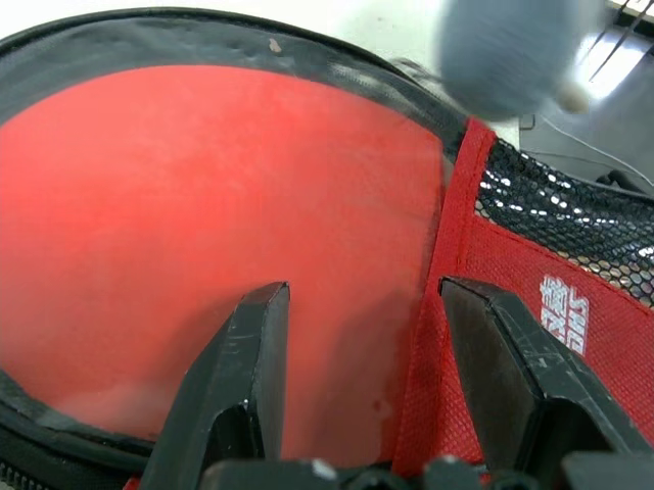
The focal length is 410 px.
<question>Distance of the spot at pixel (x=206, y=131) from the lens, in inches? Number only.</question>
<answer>5.7</answer>
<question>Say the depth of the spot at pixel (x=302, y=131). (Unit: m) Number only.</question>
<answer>0.156</answer>
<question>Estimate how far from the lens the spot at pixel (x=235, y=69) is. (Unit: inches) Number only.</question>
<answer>6.7</answer>
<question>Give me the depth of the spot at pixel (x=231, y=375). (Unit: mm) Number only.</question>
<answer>66</answer>
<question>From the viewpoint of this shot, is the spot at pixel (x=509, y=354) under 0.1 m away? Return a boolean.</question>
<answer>True</answer>
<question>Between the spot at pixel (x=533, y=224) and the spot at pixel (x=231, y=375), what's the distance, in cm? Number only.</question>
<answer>12.9</answer>
